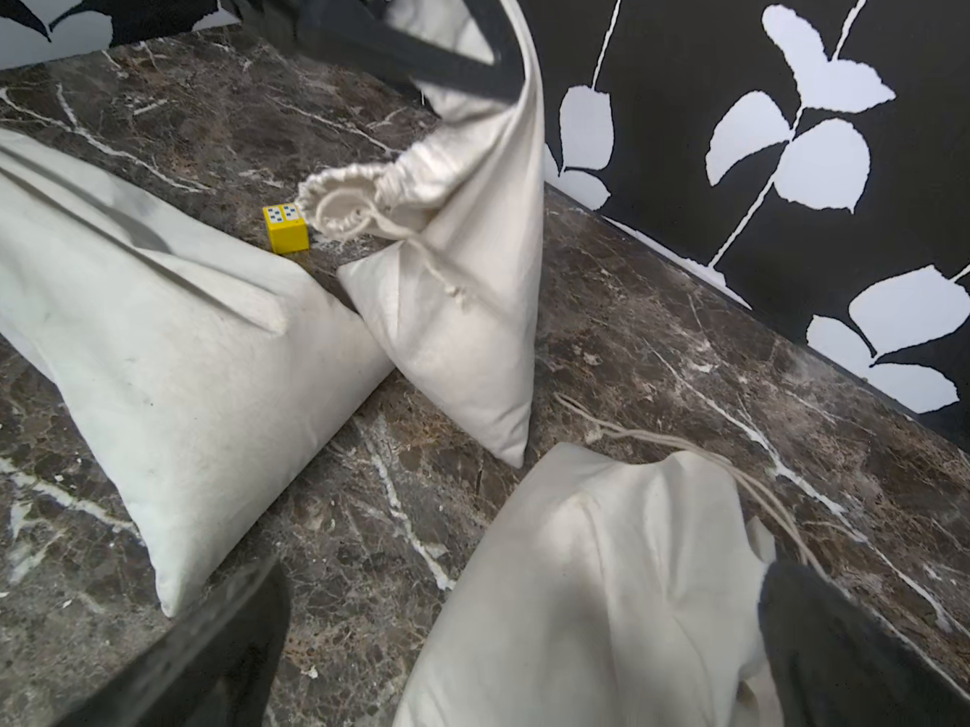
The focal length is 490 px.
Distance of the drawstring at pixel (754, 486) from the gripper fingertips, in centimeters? 34.8 cm
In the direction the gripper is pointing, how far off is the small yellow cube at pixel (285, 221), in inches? 13.3 in
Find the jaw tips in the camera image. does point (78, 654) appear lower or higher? lower
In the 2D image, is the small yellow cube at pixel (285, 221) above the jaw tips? yes
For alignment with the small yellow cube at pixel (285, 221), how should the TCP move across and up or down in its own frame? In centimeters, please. left 20.2 cm, down 3.9 cm
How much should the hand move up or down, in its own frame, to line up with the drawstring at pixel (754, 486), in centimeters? down 20.0 cm
